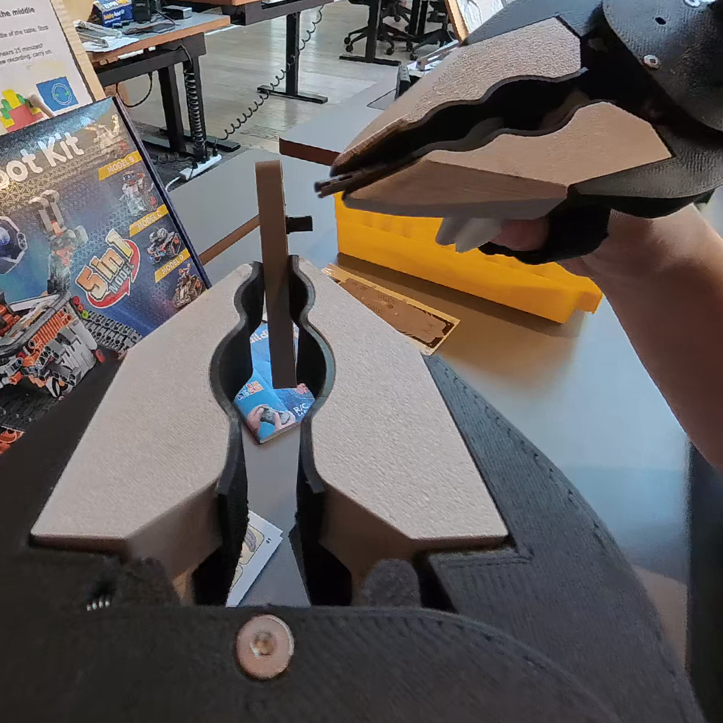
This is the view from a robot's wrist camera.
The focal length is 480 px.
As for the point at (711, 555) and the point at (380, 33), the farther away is the point at (380, 33).
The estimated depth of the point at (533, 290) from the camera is 52 cm.
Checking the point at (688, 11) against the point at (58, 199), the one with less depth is the point at (688, 11).
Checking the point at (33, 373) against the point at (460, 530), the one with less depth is the point at (460, 530).
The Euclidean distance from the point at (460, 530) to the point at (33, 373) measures 32 cm.
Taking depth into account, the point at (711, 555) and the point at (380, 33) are 523 cm apart.
